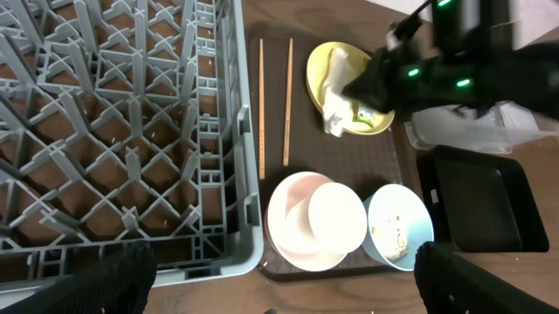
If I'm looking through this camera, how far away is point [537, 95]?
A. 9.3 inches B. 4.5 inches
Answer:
A
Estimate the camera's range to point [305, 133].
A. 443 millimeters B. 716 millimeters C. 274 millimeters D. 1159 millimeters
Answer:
A
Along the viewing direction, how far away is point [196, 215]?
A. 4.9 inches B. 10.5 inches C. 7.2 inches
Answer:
B
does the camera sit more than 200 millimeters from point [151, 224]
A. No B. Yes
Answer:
B
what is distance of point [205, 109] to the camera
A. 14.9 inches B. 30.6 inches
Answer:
A
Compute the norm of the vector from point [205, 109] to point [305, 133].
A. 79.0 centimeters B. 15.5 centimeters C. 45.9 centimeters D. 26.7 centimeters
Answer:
B
